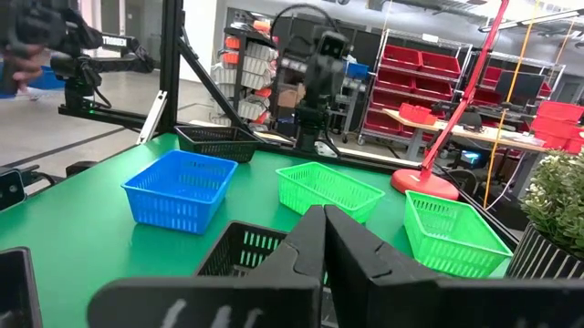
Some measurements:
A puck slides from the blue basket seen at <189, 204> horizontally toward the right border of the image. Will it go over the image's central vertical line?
yes

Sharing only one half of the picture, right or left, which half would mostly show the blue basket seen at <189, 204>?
left

